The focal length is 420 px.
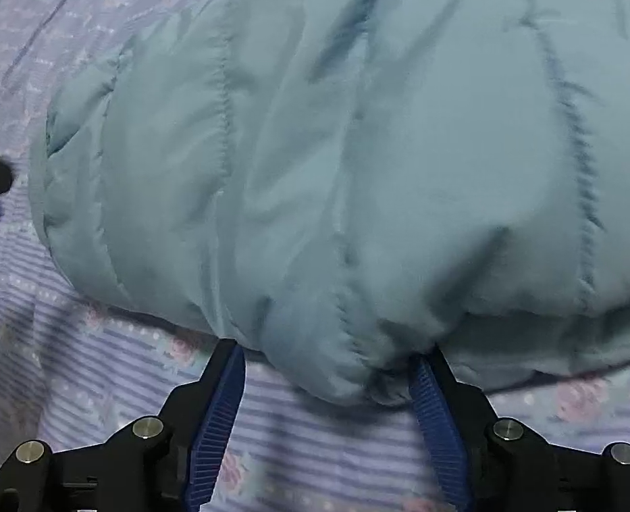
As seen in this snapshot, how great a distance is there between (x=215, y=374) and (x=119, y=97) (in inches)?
5.09

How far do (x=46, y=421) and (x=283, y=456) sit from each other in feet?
0.538

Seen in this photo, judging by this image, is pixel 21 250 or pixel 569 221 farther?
pixel 21 250

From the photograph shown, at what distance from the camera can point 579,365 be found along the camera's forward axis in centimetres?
11.0

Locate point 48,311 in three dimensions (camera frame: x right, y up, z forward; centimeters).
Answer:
(-17.5, -3.8, 23.2)

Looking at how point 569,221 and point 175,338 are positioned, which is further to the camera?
point 175,338

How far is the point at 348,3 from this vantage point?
11.1 cm

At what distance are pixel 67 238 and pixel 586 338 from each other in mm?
215

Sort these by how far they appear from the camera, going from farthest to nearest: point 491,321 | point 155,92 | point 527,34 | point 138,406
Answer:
point 138,406 → point 155,92 → point 491,321 → point 527,34

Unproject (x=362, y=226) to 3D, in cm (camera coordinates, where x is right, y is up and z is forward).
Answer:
(1.1, 0.7, 9.8)

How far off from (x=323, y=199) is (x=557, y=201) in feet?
0.193

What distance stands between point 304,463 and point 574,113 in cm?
14.0

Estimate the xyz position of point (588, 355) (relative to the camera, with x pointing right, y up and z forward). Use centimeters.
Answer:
(8.6, -3.3, 10.8)

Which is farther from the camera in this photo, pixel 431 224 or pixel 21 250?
pixel 21 250

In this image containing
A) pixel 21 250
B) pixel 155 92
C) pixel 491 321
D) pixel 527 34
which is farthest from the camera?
pixel 21 250

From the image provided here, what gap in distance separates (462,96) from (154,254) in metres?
0.117

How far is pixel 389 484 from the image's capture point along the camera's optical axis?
0.414 feet

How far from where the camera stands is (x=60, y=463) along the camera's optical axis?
6.4 cm

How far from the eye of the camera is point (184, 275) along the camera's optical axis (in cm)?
14.2

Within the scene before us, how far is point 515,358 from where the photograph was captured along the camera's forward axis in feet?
0.361

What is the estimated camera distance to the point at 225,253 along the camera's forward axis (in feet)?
0.410

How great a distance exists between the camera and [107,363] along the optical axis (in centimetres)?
19.0

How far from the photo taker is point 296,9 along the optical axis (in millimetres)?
120
